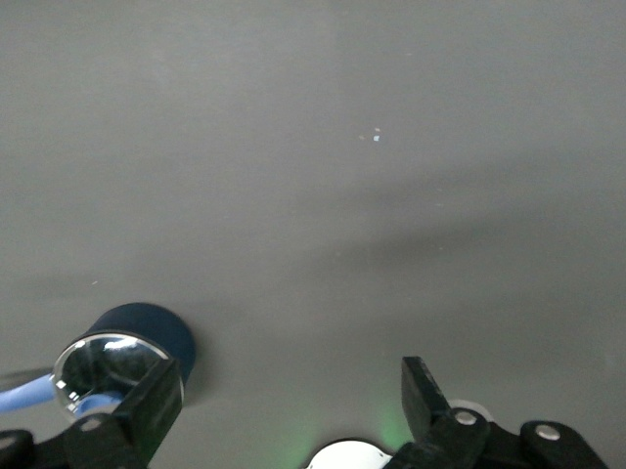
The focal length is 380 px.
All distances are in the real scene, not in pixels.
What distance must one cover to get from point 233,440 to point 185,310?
267mm

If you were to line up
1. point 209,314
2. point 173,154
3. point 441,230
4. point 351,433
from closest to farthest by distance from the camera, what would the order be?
point 173,154 < point 441,230 < point 209,314 < point 351,433

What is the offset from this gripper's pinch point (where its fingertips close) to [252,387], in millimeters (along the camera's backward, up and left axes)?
(-457, -183, 94)

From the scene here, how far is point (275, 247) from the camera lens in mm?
537

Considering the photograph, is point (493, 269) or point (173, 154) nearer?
point (173, 154)

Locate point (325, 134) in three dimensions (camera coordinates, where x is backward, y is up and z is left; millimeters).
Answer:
(-486, 134, -12)

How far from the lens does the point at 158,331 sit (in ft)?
1.752

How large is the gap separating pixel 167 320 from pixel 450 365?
17.69 inches

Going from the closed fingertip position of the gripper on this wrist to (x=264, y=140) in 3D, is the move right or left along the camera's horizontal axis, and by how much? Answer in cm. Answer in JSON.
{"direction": "left", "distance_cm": 5.6}

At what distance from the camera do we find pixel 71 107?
468 millimetres

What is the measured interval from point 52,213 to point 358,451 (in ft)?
1.981

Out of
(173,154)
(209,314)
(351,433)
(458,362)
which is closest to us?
(173,154)

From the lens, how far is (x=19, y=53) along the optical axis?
0.446m

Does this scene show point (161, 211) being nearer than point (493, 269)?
Yes

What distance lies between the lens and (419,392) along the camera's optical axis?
0.404ft

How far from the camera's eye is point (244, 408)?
2.088ft

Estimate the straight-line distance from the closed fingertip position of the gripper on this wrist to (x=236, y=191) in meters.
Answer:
0.379

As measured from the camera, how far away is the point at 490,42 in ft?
1.484

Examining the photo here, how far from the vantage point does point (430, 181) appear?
1.672 ft

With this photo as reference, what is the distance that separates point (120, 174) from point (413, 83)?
1.294ft

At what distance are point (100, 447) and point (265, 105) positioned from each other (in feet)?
1.438

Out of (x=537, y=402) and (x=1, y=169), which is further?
(x=537, y=402)

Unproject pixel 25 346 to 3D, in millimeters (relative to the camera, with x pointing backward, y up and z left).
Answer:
(-585, -168, 452)

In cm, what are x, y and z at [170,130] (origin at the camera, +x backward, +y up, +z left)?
(-48.0, 13.8, 18.5)

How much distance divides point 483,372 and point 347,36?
54.7 cm

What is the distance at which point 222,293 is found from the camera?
1.841 feet

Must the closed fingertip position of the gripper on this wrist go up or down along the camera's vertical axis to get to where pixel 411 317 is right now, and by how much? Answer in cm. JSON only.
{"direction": "down", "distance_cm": 5.8}
